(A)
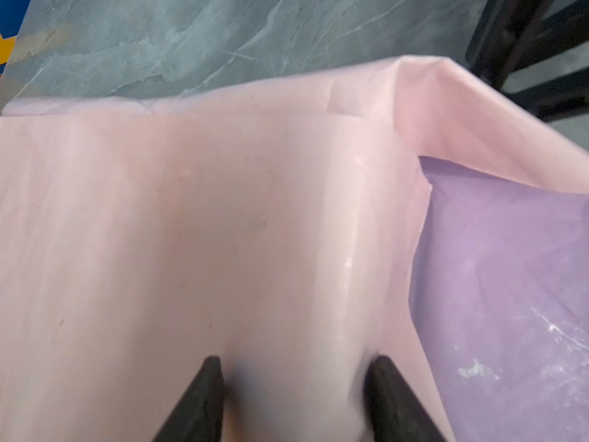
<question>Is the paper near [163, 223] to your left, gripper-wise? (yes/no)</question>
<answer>Yes.</answer>
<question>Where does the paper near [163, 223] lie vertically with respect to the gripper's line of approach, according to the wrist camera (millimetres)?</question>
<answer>up by 25</answer>
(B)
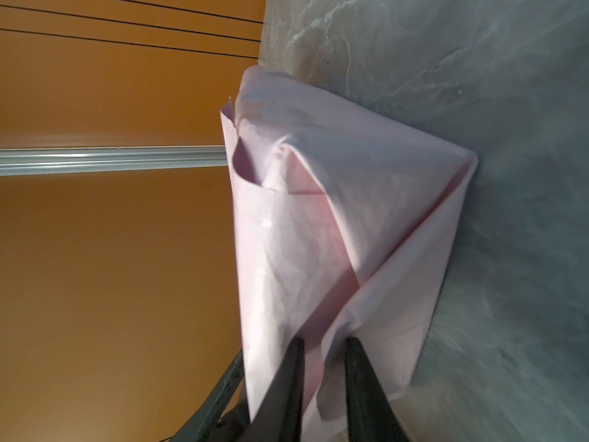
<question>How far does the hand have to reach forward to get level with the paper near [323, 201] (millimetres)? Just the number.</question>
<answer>13</answer>
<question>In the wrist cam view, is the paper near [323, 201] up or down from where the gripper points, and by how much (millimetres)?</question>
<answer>up by 50</answer>
